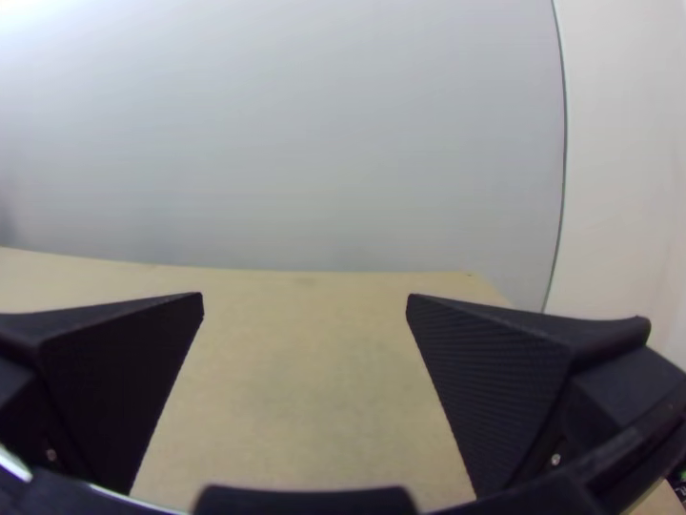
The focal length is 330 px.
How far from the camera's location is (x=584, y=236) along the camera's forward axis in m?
0.697

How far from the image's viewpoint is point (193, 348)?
323mm

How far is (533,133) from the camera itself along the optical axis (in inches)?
24.21

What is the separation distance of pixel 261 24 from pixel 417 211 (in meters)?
0.507

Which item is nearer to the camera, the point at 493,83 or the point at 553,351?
the point at 553,351

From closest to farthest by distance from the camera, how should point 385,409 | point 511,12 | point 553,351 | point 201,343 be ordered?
point 553,351 < point 385,409 < point 201,343 < point 511,12

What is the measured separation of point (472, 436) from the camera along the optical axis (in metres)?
0.072

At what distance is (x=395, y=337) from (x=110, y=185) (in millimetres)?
707

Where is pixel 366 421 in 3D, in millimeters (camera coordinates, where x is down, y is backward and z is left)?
(136, -248, -22)

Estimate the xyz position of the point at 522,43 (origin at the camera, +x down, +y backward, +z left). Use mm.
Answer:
(-463, -545, -430)

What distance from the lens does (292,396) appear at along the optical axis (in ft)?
0.902

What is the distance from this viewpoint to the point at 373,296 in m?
0.478

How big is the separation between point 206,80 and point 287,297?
471 mm

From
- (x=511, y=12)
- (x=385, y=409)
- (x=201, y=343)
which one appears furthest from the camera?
(x=511, y=12)

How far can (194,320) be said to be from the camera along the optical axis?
95 millimetres

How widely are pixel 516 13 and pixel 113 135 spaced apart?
0.992 meters

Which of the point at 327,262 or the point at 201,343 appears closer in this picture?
the point at 201,343

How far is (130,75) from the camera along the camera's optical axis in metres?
0.537

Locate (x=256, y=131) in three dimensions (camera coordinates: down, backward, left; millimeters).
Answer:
(-250, -600, 169)

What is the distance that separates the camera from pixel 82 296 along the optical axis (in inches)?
15.37

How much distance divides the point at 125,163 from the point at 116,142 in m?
0.057

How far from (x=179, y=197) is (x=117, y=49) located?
40.8 cm
